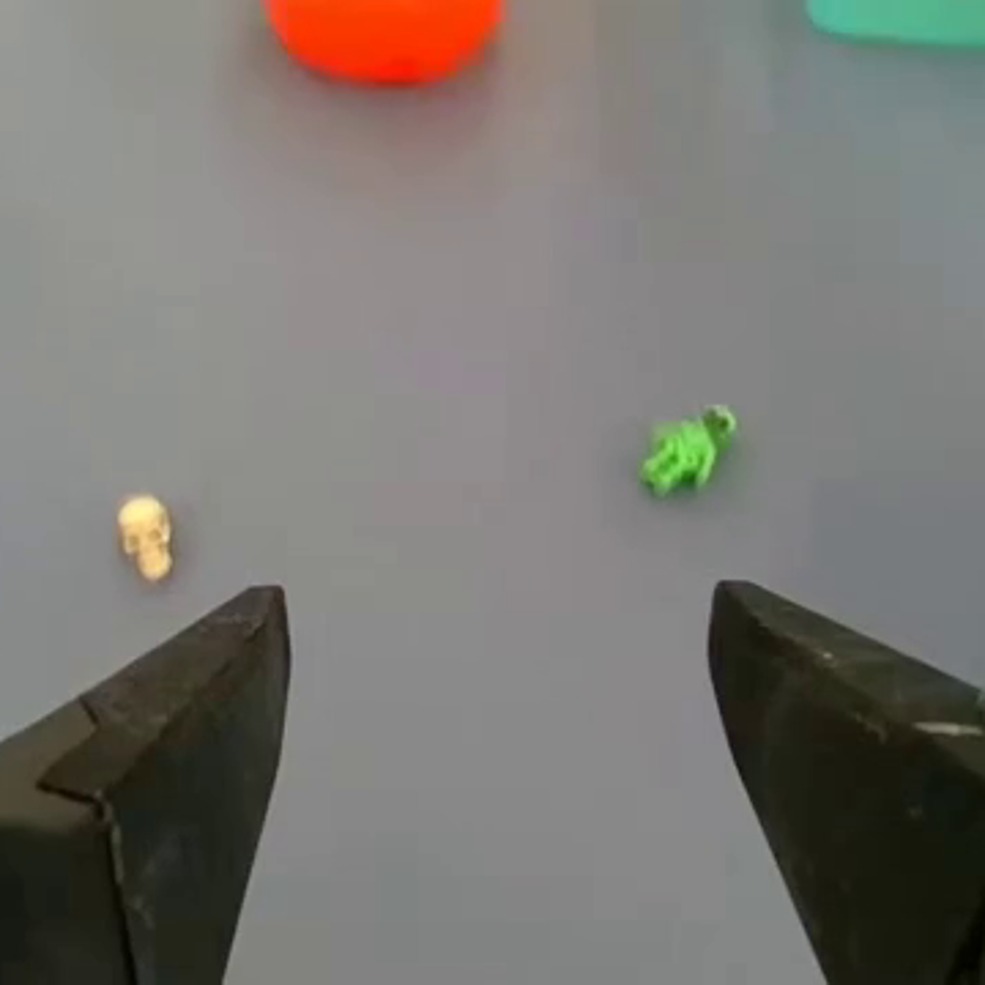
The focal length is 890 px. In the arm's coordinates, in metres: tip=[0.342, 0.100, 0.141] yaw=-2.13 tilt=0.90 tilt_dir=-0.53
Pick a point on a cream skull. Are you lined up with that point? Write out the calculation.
Cream skull: at (140, 518)
Going straight down, the gripper lands at: (472, 836)
Offset right in the image ≈ -0.094 m
Offset up in the image ≈ 0.085 m
Image right, in the arm's axes = (cos(yaw), sin(yaw)) = (cos(-2.13), sin(-2.13)) = (-0.531, -0.848)
Image up, in the arm's axes = (-sin(yaw), cos(yaw)) = (0.848, -0.531)
Move = offset right * image right + offset up * image up = -0.094 * (-0.531, -0.848) + 0.085 * (0.848, -0.531) = (0.122, 0.035) m
Goal = tip + move = (0.342, 0.100) + (0.122, 0.035) = (0.464, 0.135) m
Distance to move = sqrt(0.122^2 + 0.035^2) = 0.127 m
Lined up (within 0.02 m)? 0.127 >= 0.02, so no
